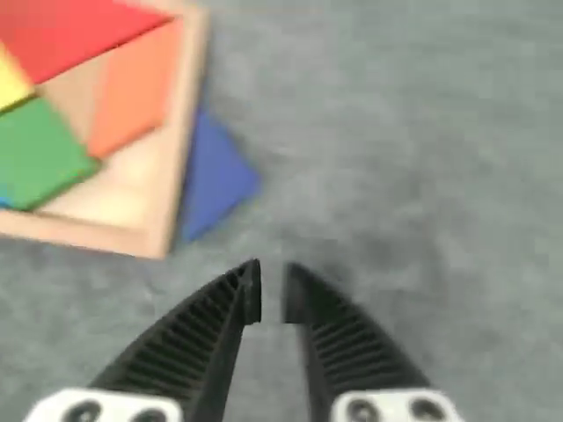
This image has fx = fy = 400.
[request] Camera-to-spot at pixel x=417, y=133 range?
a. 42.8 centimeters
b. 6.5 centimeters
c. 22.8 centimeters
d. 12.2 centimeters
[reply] c.
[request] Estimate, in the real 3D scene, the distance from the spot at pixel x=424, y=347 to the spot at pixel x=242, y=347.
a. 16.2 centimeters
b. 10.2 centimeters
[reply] b.
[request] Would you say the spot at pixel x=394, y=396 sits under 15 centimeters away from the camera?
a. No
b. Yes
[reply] b.
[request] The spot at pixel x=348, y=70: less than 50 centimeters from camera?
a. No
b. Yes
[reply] b.
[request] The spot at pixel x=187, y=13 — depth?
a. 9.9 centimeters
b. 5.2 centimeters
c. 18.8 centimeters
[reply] c.
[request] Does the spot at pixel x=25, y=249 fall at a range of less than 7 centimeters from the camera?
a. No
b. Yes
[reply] a.
